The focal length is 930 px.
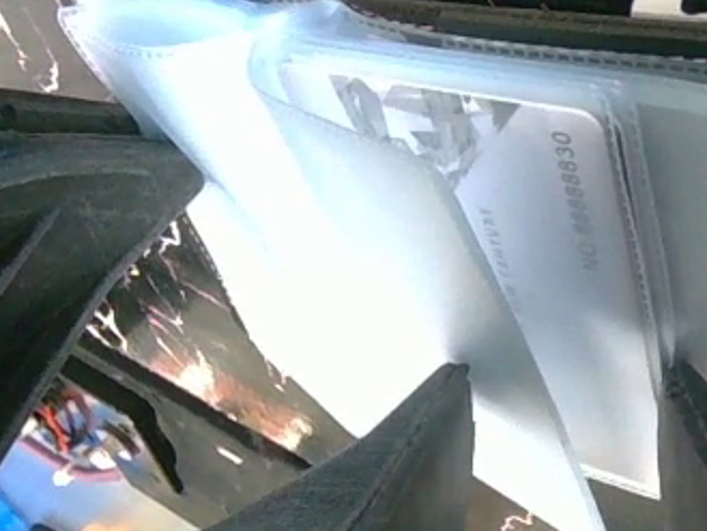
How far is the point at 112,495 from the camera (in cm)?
52.7

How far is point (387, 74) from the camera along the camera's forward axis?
13.1 centimetres

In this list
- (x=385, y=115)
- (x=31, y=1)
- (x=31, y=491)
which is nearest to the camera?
(x=385, y=115)

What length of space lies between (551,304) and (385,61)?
46mm

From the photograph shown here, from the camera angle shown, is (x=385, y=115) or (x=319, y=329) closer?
(x=385, y=115)

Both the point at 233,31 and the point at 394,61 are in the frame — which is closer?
the point at 394,61

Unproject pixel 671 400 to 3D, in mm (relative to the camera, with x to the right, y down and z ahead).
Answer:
(42, 18, 118)

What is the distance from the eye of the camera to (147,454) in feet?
1.369

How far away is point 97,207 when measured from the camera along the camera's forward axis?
0.585 ft

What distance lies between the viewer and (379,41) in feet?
0.431

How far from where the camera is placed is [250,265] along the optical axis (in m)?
0.212

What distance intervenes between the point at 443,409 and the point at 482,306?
38 millimetres

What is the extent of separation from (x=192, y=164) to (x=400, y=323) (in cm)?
5.2

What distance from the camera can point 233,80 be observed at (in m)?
0.160

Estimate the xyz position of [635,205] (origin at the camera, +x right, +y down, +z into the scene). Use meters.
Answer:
(0.037, -0.008, 0.119)

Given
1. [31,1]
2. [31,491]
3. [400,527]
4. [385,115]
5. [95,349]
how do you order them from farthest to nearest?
1. [31,491]
2. [95,349]
3. [31,1]
4. [385,115]
5. [400,527]

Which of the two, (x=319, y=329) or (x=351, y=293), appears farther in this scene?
(x=319, y=329)

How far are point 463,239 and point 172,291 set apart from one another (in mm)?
147

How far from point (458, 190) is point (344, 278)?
49 millimetres

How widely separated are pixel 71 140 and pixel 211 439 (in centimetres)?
21.8

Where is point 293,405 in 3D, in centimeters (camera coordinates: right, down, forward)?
(-1.6, 4.1, 28.4)

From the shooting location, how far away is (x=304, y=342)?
221 millimetres

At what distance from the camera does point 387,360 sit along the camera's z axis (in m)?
0.196
